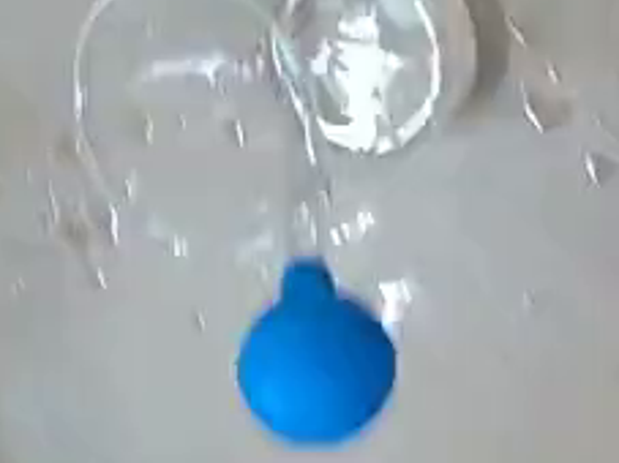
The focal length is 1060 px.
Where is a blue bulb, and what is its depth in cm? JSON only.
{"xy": [314, 358], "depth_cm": 24.0}
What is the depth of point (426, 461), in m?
0.475
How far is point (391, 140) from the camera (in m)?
0.435
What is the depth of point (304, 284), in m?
0.262
